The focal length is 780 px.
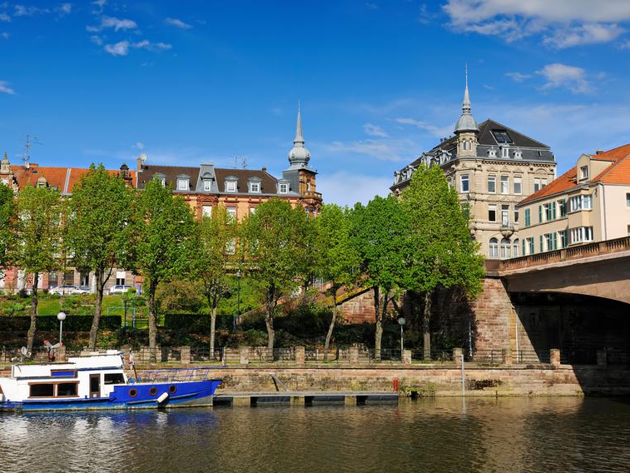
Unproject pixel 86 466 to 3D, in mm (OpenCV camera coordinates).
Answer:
(-9769, 9823, 33036)

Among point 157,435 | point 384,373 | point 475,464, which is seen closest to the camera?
point 475,464

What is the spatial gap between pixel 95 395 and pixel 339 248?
24115mm

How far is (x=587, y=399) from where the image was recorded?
5790 centimetres

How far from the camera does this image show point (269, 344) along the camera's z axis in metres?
61.4

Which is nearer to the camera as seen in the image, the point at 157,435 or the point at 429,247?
the point at 157,435

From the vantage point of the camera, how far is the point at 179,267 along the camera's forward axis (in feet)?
199

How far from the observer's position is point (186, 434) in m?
40.8

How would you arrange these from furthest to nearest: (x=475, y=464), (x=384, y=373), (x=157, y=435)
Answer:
(x=384, y=373)
(x=157, y=435)
(x=475, y=464)

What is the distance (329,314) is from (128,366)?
25.2 metres

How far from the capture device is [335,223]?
67.9 metres

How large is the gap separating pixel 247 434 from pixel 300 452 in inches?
218

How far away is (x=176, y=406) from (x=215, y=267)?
16029mm

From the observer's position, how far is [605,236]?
67.6 m

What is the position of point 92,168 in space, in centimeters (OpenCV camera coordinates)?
(-1847, -564, 6433)

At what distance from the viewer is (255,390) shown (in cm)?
5576

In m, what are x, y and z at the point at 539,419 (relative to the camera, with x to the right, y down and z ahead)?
(13.47, 10.95, 46.55)

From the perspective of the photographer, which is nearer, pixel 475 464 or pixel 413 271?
pixel 475 464

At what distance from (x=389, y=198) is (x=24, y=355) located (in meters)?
32.4

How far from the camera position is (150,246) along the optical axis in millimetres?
60456

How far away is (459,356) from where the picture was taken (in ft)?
195

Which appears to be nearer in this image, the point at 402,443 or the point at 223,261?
the point at 402,443

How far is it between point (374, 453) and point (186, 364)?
24.0 m
